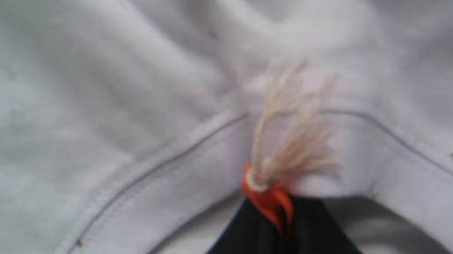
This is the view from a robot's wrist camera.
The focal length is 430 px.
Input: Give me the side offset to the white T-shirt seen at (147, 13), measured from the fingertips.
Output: About 3.7 centimetres to the left, I think.
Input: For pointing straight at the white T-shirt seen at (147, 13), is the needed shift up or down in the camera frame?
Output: The answer is up.
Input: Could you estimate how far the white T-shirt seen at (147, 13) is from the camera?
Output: Maybe 11.7 centimetres.
